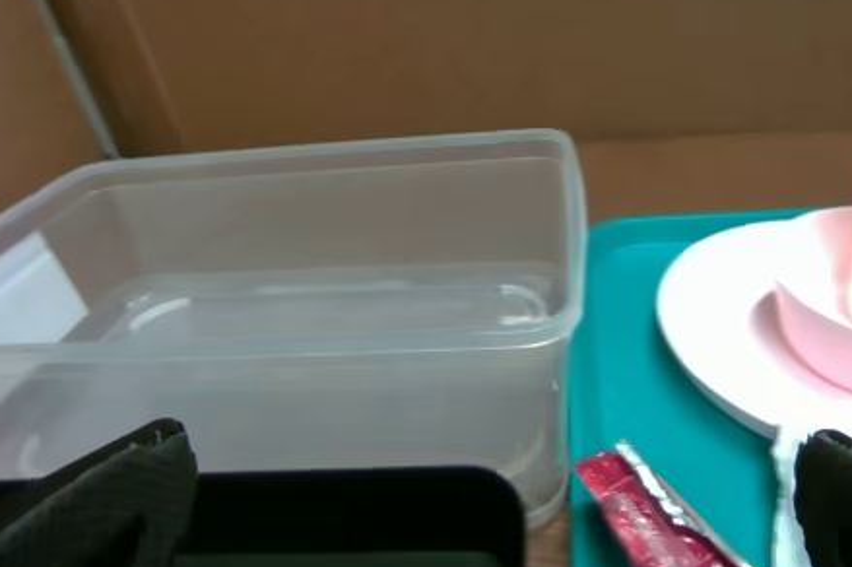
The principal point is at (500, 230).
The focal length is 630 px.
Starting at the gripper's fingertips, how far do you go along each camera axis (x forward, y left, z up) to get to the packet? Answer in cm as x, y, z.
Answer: (13.8, -5.9, -7.0)
